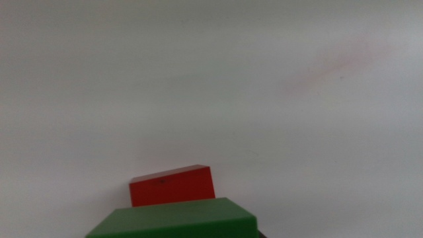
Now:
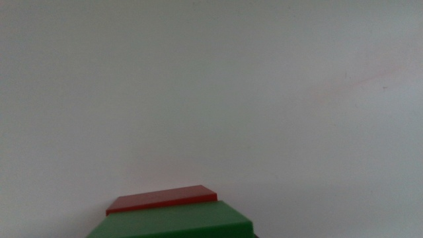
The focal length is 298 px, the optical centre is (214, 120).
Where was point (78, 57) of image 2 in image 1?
[102, 67]
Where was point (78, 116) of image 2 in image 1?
[105, 113]
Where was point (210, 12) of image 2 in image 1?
[203, 24]
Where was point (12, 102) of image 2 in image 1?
[51, 107]
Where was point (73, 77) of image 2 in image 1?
[99, 83]
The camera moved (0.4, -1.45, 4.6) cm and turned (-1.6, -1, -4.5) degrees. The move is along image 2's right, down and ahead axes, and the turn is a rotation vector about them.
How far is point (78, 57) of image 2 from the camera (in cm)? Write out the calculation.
Same point in image 1: (102, 67)
Lens distortion: small
Corrected for the turn = (102, 67) rotated by (1.6, 1, 4.5) degrees = (112, 50)
Parallax in x = 112 - 78 = 34 px
Pixels from centre = 112 - 214 = -102 px
Depth = (focal length * move right - pixels from centre * move ahead) / parallax = (298 * 0.4 - (-102) * 4.6) / 34 = (119.2 - (-469.2)) / 34 = 588.4 / 34 = 17.3 cm
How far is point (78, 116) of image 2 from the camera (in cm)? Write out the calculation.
Same point in image 1: (105, 113)
Lens distortion: small
Corrected for the turn = (105, 113) rotated by (1.6, 1, 4.5) degrees = (112, 96)
Parallax in x = 112 - 78 = 34 px
Pixels from centre = 112 - 214 = -102 px
Depth = (focal length * move right - pixels from centre * move ahead) / parallax = (298 * 0.4 - (-102) * 4.6) / 34 = (119.2 - (-469.2)) / 34 = 588.4 / 34 = 17.3 cm
